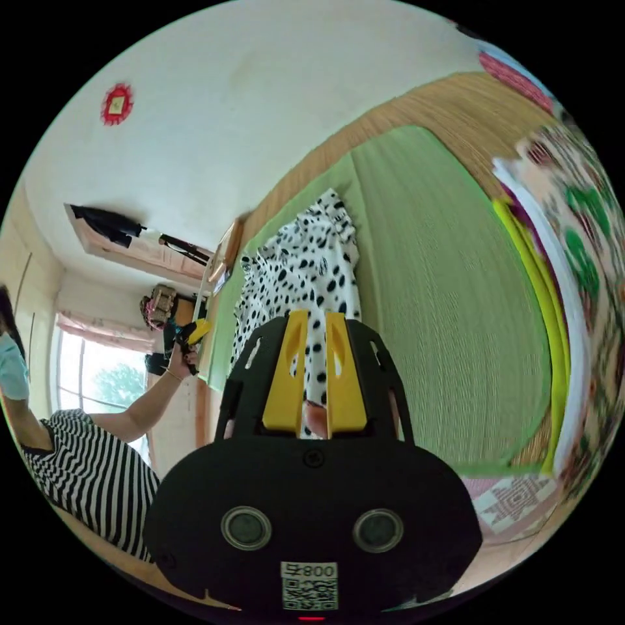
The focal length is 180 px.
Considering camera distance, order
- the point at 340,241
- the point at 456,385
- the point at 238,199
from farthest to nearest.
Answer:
the point at 238,199 → the point at 340,241 → the point at 456,385

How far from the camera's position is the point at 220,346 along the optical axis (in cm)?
81.8

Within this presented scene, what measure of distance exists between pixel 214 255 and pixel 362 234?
119.1cm

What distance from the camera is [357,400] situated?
0.067m

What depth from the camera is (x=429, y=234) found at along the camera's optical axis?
0.230m

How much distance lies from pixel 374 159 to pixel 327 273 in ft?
1.084

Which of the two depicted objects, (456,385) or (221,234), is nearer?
(456,385)

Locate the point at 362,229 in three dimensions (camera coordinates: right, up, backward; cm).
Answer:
(9.8, 17.6, -32.9)

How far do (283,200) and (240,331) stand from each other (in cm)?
55.1

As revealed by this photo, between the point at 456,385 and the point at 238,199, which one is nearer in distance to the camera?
the point at 456,385

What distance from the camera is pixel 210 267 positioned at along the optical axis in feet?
3.757

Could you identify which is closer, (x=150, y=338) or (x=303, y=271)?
(x=303, y=271)

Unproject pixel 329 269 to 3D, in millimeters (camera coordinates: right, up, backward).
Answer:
(30, 95, -350)

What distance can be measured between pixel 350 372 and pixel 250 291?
2.069 feet

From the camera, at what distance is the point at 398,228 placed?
0.271 metres

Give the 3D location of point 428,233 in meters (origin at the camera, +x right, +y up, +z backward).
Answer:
(0.177, 0.131, -0.231)

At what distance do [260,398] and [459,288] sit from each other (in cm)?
25.3

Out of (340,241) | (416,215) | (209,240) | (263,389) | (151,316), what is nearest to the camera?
(263,389)

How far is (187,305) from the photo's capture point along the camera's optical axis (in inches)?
90.12

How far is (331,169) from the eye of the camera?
1.512 ft

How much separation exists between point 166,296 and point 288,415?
108.10 inches

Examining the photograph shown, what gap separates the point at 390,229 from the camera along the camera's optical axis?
283 millimetres

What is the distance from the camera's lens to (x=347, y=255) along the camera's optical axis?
1.064 feet
